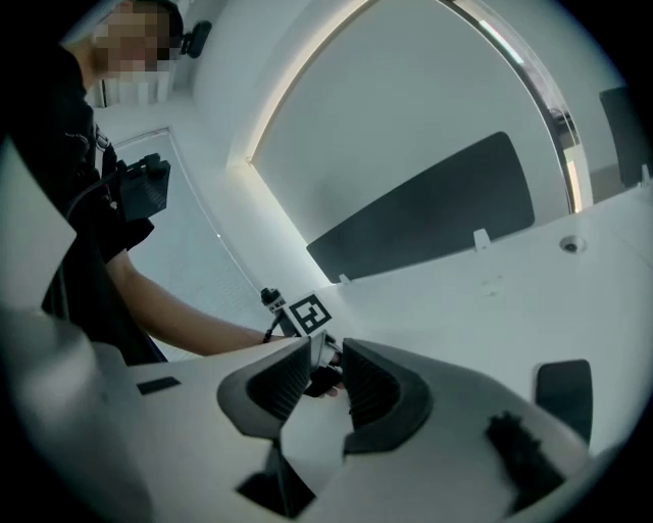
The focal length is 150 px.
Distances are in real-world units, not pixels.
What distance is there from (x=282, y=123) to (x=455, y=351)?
3.446ft

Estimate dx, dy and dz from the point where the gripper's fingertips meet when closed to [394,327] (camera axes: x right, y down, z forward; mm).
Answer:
(156, 99, 211)

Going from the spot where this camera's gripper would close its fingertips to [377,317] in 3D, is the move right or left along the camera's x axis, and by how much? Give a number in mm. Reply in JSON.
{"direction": "right", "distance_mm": 136}

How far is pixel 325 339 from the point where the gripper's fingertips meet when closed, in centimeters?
13.5

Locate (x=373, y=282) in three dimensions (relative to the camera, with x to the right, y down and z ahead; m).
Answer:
(0.171, 0.083, 0.561)

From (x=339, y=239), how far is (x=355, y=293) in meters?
0.217

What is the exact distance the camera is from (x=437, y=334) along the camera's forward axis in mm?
231

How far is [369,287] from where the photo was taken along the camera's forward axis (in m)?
0.549

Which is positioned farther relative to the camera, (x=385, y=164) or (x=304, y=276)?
(x=304, y=276)

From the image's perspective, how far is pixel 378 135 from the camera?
0.452m

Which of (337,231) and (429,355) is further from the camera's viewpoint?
(337,231)

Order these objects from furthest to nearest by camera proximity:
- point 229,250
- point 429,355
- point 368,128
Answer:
point 229,250 > point 368,128 > point 429,355

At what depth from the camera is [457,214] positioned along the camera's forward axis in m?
0.311

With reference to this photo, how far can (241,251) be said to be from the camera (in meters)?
0.788

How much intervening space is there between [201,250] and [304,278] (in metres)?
0.619

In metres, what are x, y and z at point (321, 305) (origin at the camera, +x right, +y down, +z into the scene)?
(-0.011, 0.074, 0.242)

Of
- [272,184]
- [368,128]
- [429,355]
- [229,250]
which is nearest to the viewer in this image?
[429,355]

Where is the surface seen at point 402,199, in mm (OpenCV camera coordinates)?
(201, -165, 378)

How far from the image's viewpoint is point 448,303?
0.876 ft

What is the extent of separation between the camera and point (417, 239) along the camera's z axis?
1.355 ft

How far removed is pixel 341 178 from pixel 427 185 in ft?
1.307

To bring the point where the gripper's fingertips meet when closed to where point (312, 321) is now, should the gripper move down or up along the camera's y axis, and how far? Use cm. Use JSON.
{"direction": "down", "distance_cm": 3.8}

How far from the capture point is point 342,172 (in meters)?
0.607

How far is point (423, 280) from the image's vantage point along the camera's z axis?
1.265 feet

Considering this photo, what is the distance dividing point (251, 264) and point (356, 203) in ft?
2.095

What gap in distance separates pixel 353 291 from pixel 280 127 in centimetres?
89.2

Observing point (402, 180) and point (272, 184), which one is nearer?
point (402, 180)
